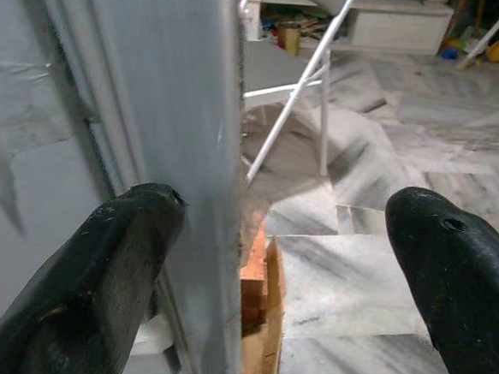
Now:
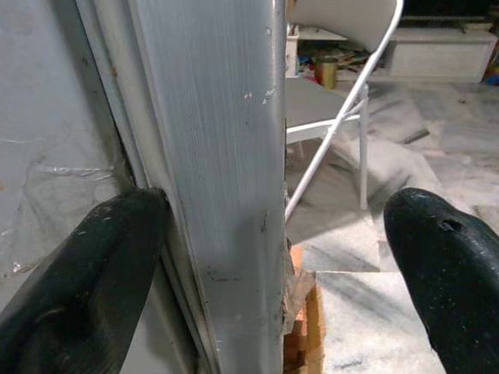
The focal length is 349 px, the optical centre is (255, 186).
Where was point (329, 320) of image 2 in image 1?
[289, 280]
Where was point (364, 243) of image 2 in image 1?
[323, 208]
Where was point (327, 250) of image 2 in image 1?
[288, 215]
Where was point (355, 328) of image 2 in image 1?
[313, 287]
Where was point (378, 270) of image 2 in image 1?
[336, 233]
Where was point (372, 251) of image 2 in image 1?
[331, 215]
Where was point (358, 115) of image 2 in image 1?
[319, 80]
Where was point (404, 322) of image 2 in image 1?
[358, 279]
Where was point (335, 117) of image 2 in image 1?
[297, 82]
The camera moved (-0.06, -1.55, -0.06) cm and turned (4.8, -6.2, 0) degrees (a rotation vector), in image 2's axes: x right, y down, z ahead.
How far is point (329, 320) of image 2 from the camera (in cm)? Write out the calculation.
In image 1: (289, 280)
Lens distortion: small
Corrected for the turn = (289, 280) rotated by (-4.8, 6.2, 0) degrees = (329, 314)
Parallax in y = 314 − 320 = -6 px, too small to triangulate
Estimated depth ≈ 89.7 cm
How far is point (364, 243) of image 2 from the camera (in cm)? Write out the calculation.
In image 1: (323, 208)
Lens distortion: small
Corrected for the turn = (323, 208) rotated by (-4.8, 6.2, 0) degrees = (364, 239)
Parallax in y = 239 − 243 = -4 px, too small to triangulate
Estimated depth ≈ 106.9 cm
